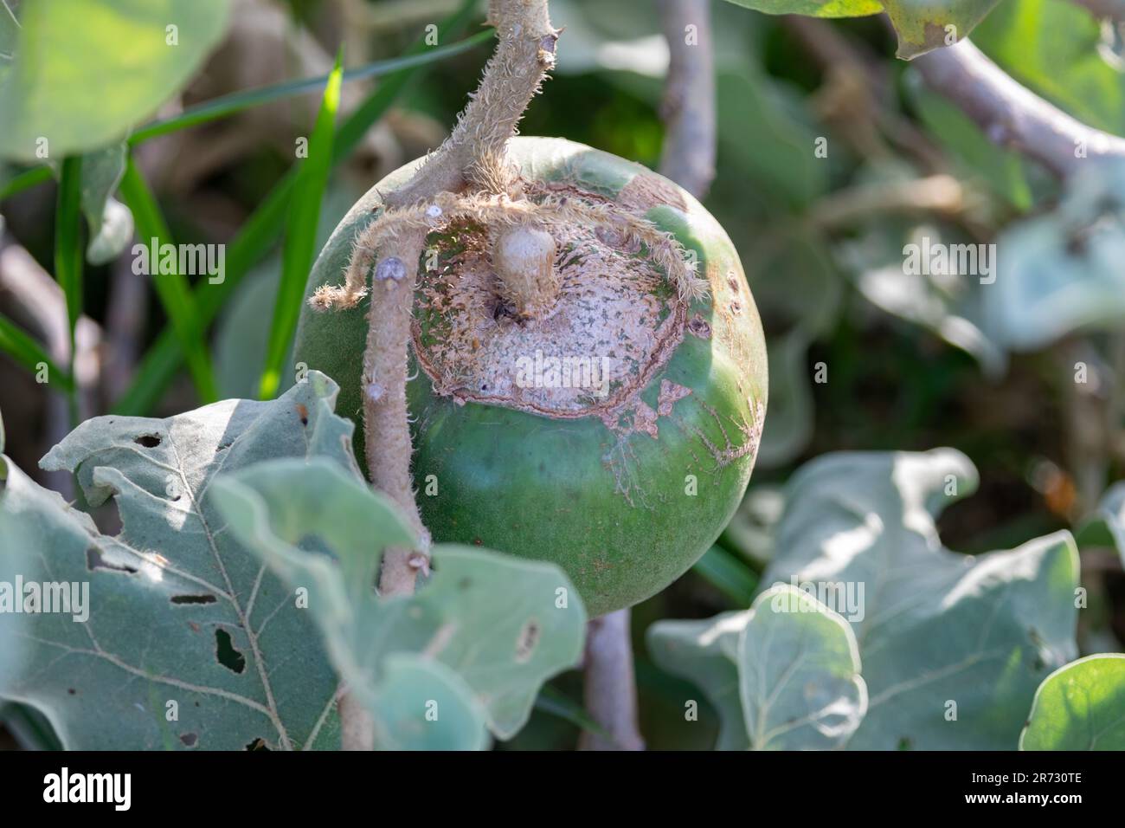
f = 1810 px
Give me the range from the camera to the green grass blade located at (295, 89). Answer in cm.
31.4 cm.
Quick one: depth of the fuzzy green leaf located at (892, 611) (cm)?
31.8 cm.
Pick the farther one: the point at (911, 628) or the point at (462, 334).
The point at (911, 628).
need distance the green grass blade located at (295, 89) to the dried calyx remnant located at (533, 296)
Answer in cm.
9.8 cm.
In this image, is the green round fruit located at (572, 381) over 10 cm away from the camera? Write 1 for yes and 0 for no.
1
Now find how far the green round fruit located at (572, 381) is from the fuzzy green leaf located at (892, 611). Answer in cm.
10.6 cm.
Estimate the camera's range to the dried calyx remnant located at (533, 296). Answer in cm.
23.6 cm.
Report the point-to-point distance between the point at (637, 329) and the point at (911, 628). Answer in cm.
10.2 cm.
